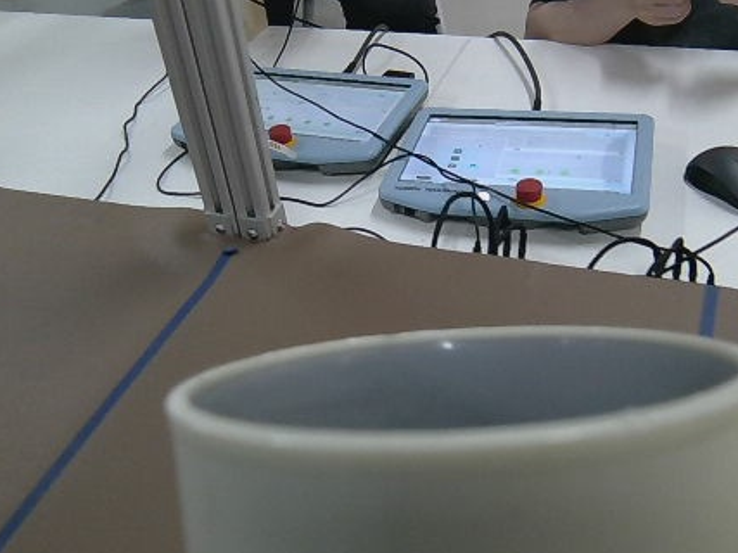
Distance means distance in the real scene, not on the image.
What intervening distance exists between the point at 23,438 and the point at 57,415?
27 millimetres

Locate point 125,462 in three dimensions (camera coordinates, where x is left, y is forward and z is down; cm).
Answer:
(16.3, 54.2, 12.5)

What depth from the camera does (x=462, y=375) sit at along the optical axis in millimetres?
175

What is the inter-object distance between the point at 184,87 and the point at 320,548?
1.930 feet

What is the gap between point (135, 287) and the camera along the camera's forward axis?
0.693m

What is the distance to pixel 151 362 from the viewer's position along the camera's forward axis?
0.617 meters

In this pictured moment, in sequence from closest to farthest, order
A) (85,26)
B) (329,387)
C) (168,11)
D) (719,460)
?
(719,460) < (329,387) < (168,11) < (85,26)

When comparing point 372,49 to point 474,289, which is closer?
point 474,289

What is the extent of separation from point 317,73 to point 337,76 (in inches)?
1.43

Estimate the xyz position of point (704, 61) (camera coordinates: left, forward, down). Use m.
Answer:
(-0.486, 1.145, -0.313)

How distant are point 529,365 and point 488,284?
0.467 m

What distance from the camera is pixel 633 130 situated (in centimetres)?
95.2

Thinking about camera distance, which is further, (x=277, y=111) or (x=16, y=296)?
(x=277, y=111)

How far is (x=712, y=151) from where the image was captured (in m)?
0.889

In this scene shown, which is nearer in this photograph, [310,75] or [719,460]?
[719,460]

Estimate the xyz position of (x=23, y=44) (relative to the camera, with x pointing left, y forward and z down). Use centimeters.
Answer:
(62.2, 149.0, -41.9)

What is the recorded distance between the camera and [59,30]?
1.520 meters

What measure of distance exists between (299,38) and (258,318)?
0.833 metres

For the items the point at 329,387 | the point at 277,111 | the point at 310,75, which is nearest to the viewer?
the point at 329,387

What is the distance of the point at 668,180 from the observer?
0.914 metres

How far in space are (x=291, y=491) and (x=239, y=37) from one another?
565 mm

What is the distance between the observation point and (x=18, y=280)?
721mm

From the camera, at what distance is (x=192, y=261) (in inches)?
28.10
